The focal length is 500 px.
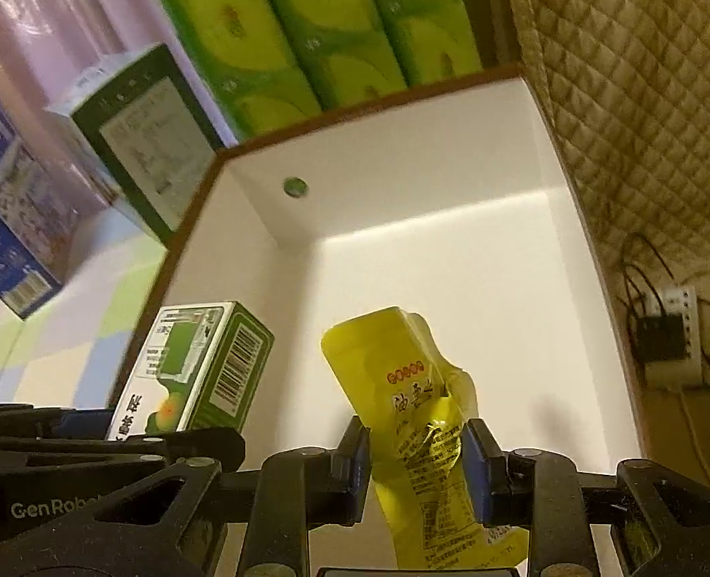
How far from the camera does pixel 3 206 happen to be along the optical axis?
1.808 ft

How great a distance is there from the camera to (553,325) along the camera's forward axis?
0.307 meters

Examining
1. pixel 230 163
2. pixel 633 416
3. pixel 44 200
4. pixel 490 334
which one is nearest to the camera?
pixel 633 416

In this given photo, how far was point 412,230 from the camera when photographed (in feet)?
1.374

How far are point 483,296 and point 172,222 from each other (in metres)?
0.373

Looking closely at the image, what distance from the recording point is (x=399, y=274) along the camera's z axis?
1.283 feet

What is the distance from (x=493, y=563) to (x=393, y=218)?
33.4 cm

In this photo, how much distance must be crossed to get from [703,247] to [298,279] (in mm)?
593

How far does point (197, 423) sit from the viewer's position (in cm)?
18.9

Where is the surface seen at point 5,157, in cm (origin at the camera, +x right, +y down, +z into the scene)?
(-51.9, -19.3, 59.8)

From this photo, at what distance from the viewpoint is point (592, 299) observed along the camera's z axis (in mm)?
225

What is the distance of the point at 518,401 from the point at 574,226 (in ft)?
0.360

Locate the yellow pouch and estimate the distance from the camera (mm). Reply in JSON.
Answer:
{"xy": [412, 417], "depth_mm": 136}

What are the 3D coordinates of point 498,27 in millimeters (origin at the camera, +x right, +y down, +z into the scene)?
(145, -281, 475)

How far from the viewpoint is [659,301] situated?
1.880ft

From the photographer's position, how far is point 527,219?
377mm

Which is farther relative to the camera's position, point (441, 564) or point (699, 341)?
point (699, 341)

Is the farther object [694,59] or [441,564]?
[694,59]
